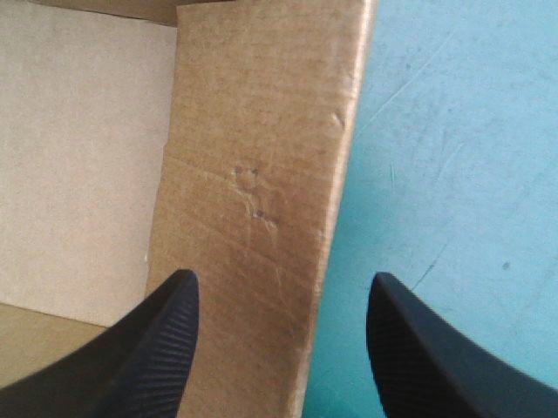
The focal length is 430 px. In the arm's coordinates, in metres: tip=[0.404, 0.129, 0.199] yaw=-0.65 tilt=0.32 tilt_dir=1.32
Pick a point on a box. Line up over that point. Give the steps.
Box: at (71, 100)
Going straight down, the gripper lands at: (305, 232)
Error right in the picture ≈ -0.131 m
Error up in the picture ≈ 0.070 m
Picture right, in the arm's axes = (cos(yaw), sin(yaw)) = (cos(-0.65), sin(-0.65)) = (0.796, -0.605)
Picture up, in the arm's axes = (-sin(yaw), cos(yaw)) = (0.605, 0.796)
Move = error right * picture right + error up * picture up = -0.131 * (0.796, -0.605) + 0.070 * (0.605, 0.796) = (-0.062, 0.135) m
Target = tip + move = (0.404, 0.129) + (-0.062, 0.135) = (0.342, 0.264) m
Length of the move = sqrt((-0.062)^2 + 0.135^2) = 0.149 m
Lined up before the move (within 0.02 m)? 0.149 >= 0.02, so no
